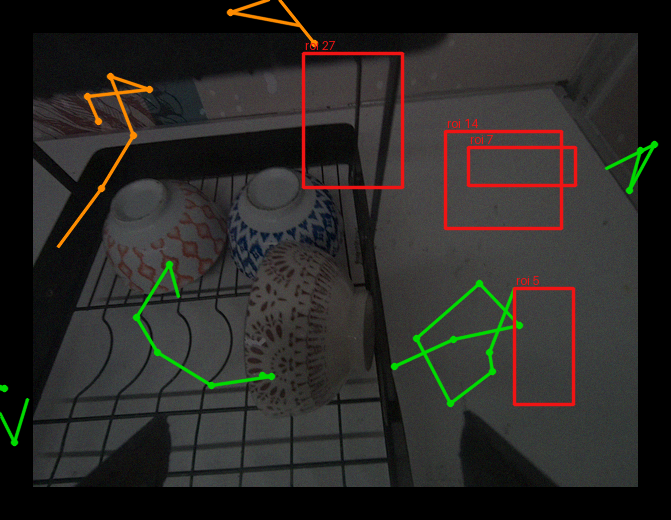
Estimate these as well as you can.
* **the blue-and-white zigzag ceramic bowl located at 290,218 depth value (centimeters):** 24
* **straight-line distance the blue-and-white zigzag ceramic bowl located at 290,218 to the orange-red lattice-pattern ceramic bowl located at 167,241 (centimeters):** 11
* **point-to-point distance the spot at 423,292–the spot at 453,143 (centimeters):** 21
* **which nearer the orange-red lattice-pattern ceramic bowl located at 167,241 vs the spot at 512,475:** spot at 512,475
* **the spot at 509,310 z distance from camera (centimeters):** 28
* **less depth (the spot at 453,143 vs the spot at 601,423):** spot at 601,423
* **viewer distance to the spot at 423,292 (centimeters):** 29
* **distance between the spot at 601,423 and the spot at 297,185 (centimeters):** 29
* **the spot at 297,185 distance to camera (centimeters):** 25
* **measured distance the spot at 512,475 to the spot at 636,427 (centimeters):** 25
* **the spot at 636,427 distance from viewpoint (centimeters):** 23
